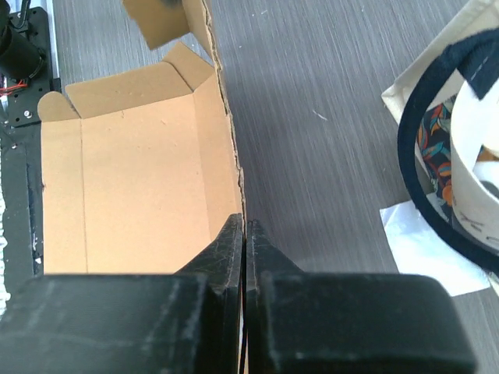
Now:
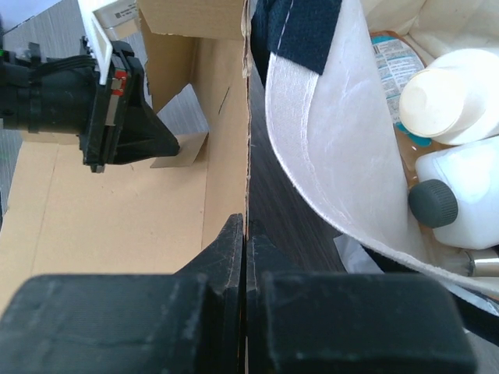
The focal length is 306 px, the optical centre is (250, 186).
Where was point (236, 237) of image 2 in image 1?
on the gripper
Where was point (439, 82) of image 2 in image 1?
out of view
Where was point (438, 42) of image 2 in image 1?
out of view
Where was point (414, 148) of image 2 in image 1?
hidden
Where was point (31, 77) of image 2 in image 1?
moved
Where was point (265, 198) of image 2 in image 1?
[328, 166]
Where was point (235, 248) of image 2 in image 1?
on the gripper
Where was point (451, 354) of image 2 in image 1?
on the gripper
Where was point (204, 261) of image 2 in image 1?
on the gripper
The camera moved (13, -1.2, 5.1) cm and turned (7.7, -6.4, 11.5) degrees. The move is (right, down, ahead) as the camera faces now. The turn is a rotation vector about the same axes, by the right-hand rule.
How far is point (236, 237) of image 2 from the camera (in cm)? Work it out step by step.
In image 1: it moves with the camera, so can't triangulate
Depth ≈ 11.3 cm
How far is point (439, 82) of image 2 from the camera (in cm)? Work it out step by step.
In image 1: out of view, so can't triangulate
Depth ≈ 21.0 cm
